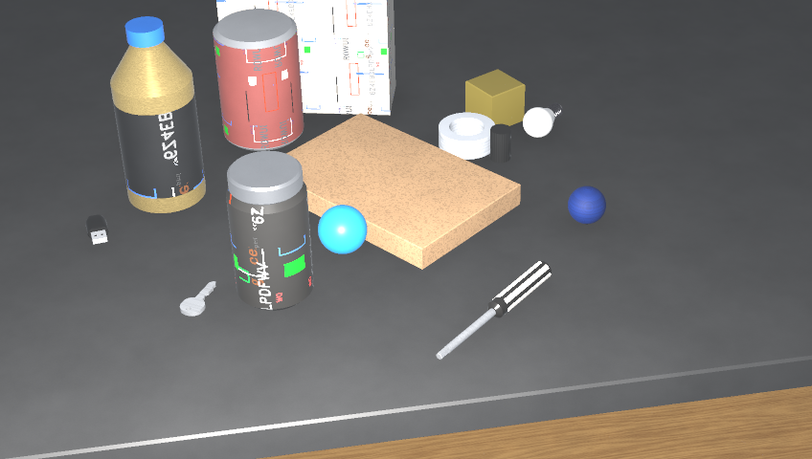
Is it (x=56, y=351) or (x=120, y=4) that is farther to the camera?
(x=120, y=4)

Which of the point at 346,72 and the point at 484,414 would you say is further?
the point at 346,72

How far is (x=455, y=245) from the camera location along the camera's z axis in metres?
1.131

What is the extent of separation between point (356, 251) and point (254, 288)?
0.365 feet

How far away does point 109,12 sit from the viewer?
4.948 ft

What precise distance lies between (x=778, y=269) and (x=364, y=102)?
0.419 meters

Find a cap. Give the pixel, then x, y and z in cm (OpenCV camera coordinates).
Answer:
[500, 142], at (8.3, -7.6, 122.8)

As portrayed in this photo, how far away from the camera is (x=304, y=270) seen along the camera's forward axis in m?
1.057

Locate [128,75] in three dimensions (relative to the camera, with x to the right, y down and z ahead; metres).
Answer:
(-0.223, -0.124, 1.124)

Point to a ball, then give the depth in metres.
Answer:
(587,205), 1.137 metres

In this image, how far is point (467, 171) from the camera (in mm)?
1189

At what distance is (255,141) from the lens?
1.254m

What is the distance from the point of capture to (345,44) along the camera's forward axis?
1274 mm

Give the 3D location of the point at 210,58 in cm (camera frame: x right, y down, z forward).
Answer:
(-19.9, -17.3, 141.5)

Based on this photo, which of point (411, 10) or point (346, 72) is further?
point (411, 10)

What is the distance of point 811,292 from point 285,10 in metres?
0.521

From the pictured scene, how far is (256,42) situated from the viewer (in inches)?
47.33

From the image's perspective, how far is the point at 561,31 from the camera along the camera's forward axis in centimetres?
145.1

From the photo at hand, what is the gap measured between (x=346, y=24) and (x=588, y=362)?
0.421 meters
